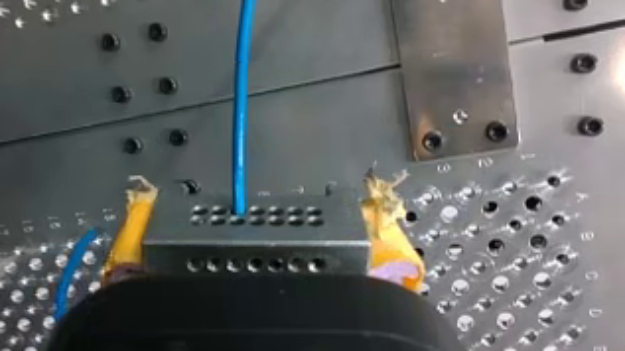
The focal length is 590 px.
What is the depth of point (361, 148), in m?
0.342
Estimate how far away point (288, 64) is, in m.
0.346
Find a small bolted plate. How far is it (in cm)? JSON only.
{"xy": [454, 54], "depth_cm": 31.7}
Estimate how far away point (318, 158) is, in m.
0.350
